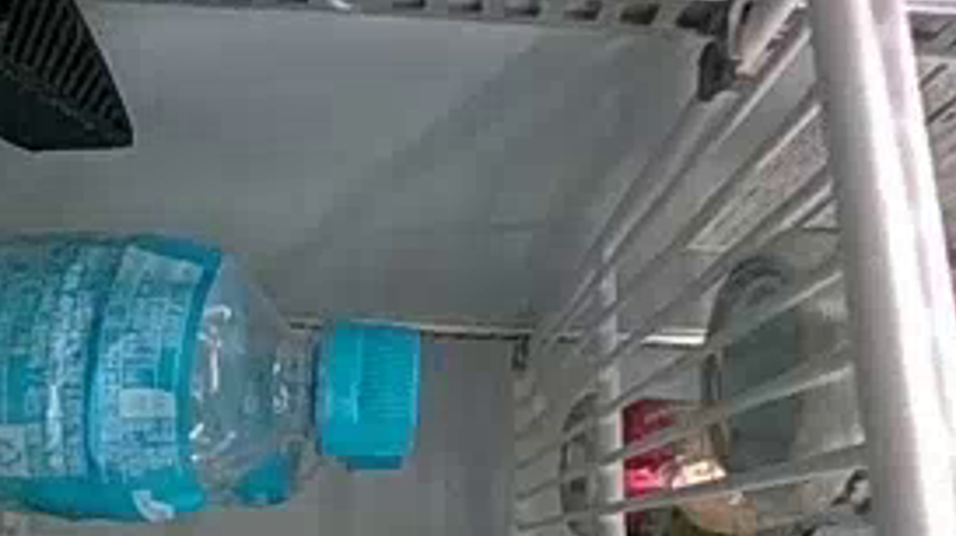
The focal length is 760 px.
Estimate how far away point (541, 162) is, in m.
0.259
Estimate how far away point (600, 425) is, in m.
0.278
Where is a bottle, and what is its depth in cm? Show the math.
Pixel: (68, 376)
Edge pixels: (92, 516), (97, 239)
Span in pixels = sqrt((97 - 92)^2 + (516 - 239)^2) = 277 px
Actual span ≈ 5.7 cm
Distance = focal length * actual span / span in pixels = 760 * 5.7 / 277 = 15.6 cm
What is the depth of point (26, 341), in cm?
14.2
